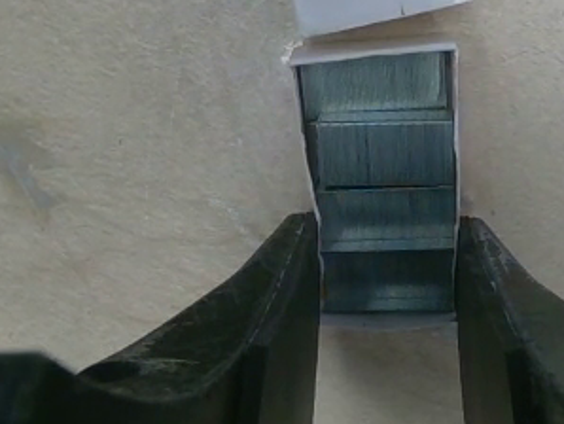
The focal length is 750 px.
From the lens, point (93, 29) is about 15.1 centimeters away.
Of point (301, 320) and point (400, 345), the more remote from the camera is point (400, 345).
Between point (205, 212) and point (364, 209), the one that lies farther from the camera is point (205, 212).
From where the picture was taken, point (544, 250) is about 14.7 centimeters away.
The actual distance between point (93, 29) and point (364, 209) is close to 6.5 centimeters.
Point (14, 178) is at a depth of 16.7 centimeters.
